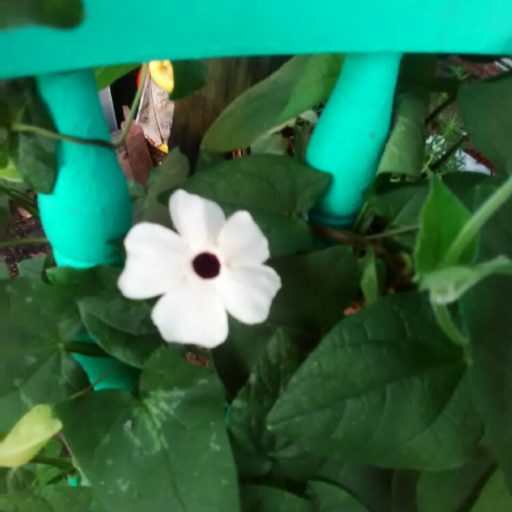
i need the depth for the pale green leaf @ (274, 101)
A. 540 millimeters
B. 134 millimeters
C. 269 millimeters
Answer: C
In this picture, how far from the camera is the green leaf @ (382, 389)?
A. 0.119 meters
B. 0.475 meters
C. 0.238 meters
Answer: C
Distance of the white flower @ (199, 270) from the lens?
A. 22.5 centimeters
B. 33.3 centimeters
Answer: A
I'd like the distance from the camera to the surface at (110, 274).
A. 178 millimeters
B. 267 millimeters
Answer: B
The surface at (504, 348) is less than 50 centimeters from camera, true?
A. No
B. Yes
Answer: B
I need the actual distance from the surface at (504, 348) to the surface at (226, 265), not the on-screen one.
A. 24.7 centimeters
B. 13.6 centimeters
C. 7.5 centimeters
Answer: C
